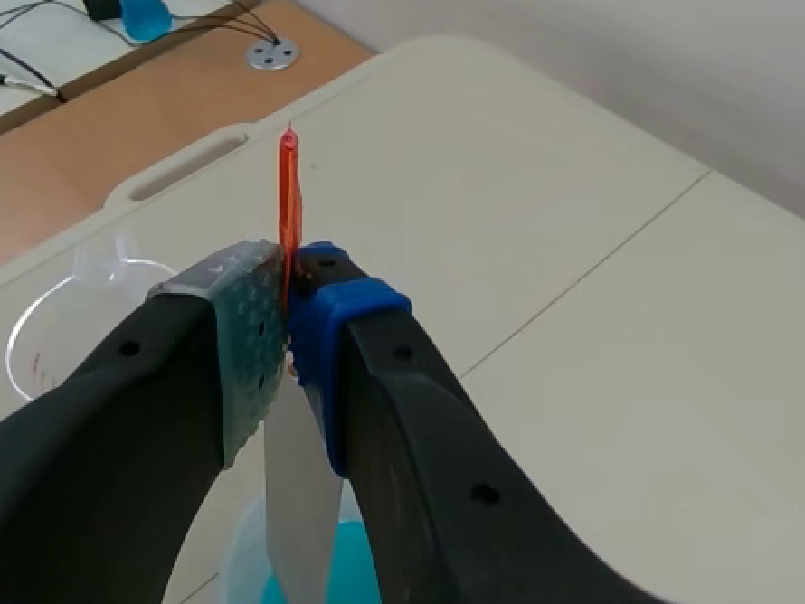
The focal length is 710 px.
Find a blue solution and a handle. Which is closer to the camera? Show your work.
Blue solution: at (147, 20), depth ≈ 101.8 cm
Handle: at (138, 188), depth ≈ 54.5 cm
Depths: 54.5 < 101.8
Answer: handle
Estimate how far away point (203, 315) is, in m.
0.099
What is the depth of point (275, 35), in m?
1.024
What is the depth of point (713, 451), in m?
0.375
